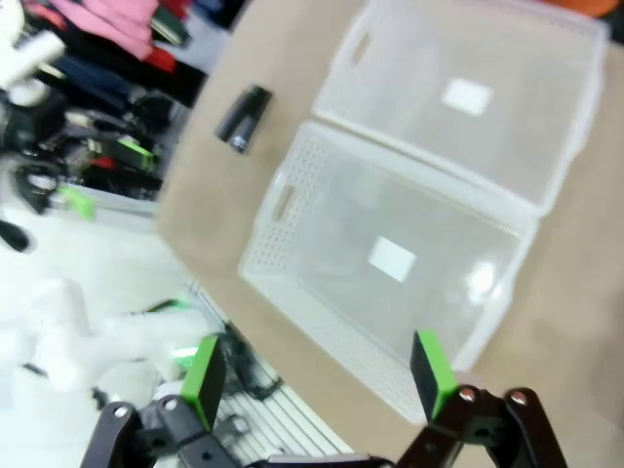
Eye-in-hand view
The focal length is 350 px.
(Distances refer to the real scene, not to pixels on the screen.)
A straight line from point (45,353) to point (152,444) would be 63.4 cm long.
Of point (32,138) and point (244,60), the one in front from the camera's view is point (32,138).
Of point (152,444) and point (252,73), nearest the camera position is point (152,444).
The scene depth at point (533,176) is 31.1 cm.
